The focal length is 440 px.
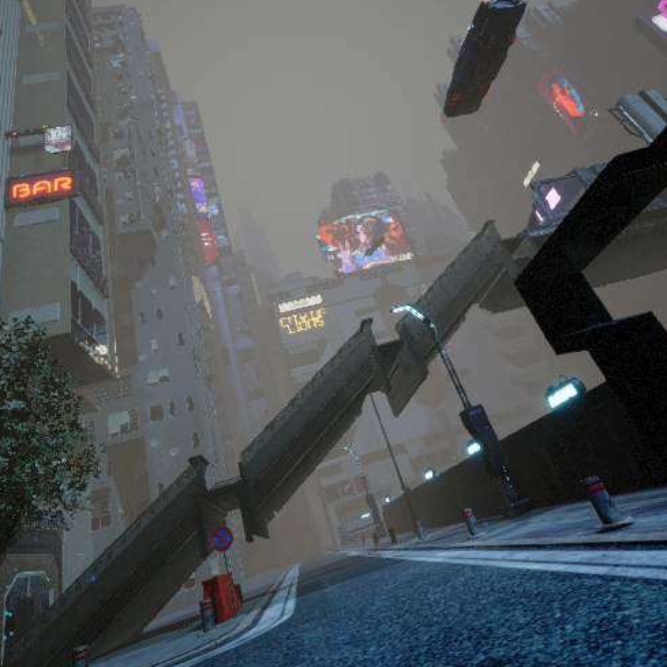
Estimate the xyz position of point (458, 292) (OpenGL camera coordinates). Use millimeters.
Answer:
(4950, 1706, -17326)

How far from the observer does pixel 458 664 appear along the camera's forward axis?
295 cm

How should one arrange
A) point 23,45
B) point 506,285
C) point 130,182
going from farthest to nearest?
point 130,182 > point 23,45 > point 506,285

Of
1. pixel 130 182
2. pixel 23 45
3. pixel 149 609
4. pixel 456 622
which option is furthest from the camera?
pixel 130 182

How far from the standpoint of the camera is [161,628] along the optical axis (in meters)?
15.6

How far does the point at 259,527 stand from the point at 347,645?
33.5 ft

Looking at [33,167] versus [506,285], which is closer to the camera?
[506,285]

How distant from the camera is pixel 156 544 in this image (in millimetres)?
13010

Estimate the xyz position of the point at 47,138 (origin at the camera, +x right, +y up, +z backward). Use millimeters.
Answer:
(-16704, 11434, -24218)

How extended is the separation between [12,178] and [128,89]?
38113 mm

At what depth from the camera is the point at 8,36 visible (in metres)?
26.7

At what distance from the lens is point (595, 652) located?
2460 millimetres

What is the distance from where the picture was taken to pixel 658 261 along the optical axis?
22.4m

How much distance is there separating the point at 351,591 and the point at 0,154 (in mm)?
27207

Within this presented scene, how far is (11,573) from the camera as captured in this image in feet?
55.5

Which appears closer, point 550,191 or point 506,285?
point 506,285

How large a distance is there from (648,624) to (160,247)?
45070 mm

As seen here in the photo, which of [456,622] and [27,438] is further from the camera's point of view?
[27,438]

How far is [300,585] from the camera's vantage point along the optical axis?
14.1m

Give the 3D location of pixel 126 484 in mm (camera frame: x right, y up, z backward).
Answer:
(-17305, -12390, -37077)

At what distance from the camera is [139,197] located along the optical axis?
133ft

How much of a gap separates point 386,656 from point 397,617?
1.41 m

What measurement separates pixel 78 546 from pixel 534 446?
22.3 m
